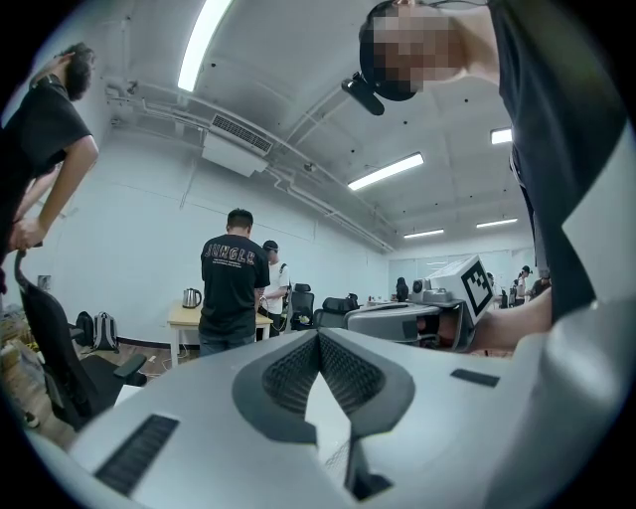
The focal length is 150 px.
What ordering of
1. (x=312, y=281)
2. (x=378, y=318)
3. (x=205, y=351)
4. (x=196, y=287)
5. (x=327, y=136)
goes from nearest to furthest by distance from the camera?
1. (x=378, y=318)
2. (x=205, y=351)
3. (x=196, y=287)
4. (x=327, y=136)
5. (x=312, y=281)

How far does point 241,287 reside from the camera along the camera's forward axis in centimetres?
81.8

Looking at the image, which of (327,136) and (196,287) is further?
(327,136)

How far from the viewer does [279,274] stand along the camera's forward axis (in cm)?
185.5

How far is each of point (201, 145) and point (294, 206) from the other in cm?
220.3

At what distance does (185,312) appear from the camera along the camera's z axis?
1.169 meters

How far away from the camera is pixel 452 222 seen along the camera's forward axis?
4405 mm

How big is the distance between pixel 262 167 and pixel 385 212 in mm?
4134

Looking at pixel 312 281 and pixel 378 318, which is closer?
pixel 378 318

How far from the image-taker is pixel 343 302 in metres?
1.649

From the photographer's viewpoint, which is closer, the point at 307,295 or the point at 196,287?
the point at 196,287

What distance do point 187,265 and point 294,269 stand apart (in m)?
1.971

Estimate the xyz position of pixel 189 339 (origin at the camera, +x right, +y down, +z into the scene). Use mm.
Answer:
(-1949, 1292, 1671)

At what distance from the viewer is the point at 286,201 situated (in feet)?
10.399

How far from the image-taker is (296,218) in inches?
130.65

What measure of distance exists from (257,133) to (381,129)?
204.6 cm

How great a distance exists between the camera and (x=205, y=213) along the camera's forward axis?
2.038 metres

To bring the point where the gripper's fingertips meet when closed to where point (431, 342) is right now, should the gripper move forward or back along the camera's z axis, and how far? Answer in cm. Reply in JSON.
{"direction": "forward", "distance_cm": 3.3}

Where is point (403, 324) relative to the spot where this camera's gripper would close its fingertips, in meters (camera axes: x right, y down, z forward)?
(0.089, 0.025, 0.035)

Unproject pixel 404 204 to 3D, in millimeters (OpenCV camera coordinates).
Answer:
(2730, -1579, 4170)

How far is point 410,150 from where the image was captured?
2315 millimetres

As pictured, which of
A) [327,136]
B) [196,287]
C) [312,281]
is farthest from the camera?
[312,281]

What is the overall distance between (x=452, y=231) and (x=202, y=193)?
23.631 ft

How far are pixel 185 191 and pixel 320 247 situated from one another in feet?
9.801

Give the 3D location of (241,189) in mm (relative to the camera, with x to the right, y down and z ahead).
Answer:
(-1412, -1219, 2488)

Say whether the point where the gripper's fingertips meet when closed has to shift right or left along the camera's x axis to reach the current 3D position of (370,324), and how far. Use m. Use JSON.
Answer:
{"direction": "right", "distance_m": 0.052}

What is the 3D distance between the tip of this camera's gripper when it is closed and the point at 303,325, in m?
2.770
